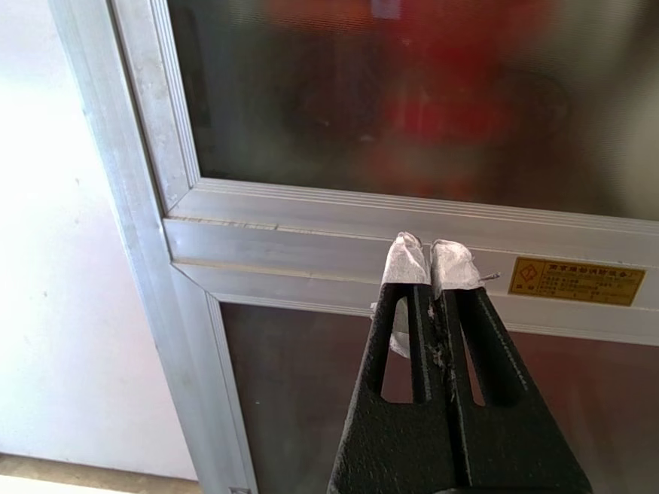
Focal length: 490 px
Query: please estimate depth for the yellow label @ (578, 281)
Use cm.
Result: 35.3
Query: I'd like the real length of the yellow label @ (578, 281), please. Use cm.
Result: 9.2
